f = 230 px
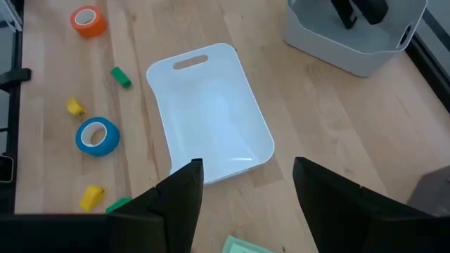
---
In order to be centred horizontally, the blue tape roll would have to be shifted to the right.
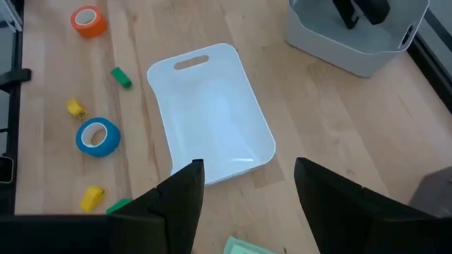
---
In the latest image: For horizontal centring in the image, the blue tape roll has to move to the right.
